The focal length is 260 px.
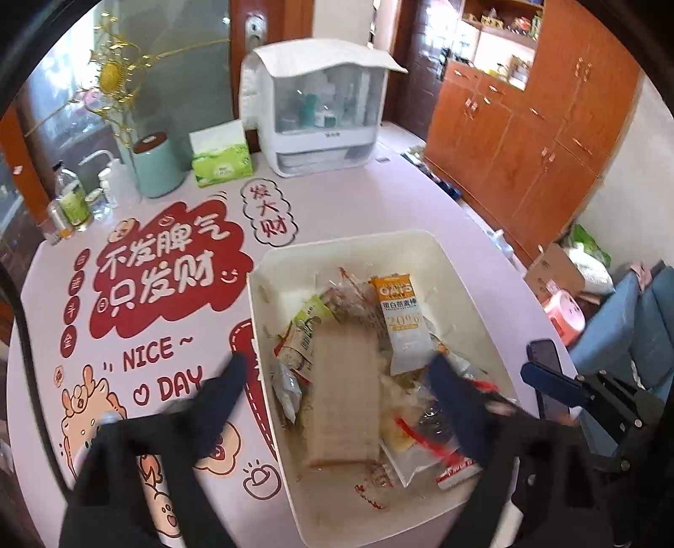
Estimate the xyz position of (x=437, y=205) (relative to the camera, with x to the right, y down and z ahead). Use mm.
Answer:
(224, -177, 519)

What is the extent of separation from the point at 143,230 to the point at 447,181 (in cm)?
212.0

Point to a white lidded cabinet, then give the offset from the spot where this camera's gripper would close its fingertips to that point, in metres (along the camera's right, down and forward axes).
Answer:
(322,106), offset (-0.026, -0.388, 0.290)

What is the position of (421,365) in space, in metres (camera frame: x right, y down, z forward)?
(0.087, 0.081, 0.244)

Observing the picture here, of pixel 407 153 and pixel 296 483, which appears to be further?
pixel 407 153

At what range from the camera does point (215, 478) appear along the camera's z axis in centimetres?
20.8

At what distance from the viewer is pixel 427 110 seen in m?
2.21

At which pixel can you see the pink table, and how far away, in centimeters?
(349, 211), 47.1 centimeters

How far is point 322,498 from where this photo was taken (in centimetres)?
20.4

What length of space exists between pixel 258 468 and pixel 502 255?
1.810 feet

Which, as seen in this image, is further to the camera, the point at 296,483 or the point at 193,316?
the point at 193,316

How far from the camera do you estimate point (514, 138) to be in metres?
1.18

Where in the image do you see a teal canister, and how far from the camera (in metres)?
(157, 167), 0.416 metres

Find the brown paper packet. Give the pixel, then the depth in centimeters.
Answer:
[344,391], 22.1 centimeters

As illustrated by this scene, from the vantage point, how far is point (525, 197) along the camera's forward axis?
129.6 cm

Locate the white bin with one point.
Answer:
(274, 380)

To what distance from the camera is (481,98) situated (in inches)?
48.51

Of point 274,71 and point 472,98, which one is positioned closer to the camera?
point 274,71

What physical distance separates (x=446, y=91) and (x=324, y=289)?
2.08m

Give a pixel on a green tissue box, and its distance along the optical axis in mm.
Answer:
(222, 159), 466 mm

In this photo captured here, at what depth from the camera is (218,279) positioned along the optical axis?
14.20 inches

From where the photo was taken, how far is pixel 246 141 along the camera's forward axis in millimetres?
504

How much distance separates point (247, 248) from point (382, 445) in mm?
340
